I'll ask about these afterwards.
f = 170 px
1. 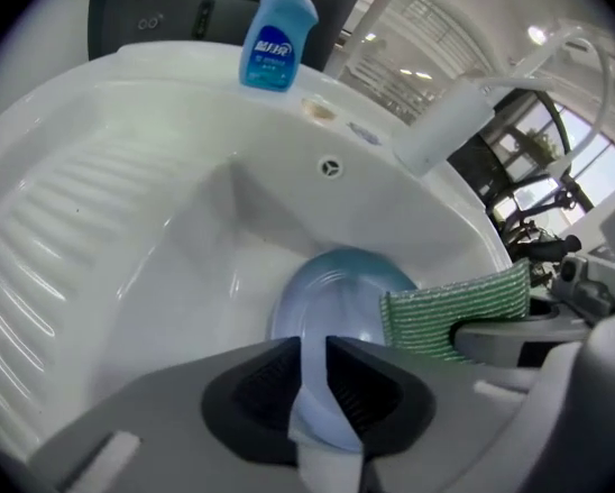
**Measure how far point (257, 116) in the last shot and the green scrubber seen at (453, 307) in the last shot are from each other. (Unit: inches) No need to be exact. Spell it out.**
Eight inches.

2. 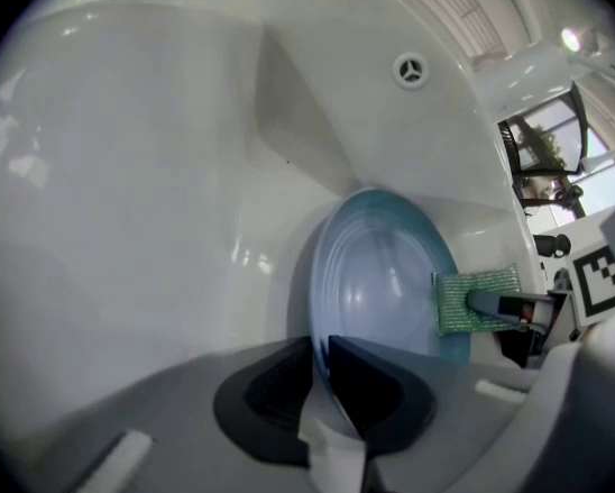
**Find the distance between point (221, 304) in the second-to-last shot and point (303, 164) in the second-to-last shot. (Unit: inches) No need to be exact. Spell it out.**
Six inches.

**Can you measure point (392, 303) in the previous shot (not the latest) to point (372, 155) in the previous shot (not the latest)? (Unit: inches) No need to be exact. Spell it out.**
Five inches.

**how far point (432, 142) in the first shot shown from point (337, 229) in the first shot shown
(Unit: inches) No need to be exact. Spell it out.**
Six inches.

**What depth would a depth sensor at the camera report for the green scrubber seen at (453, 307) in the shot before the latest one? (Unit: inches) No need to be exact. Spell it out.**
Four inches.

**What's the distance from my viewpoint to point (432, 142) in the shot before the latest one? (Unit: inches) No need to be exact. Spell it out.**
Five inches.

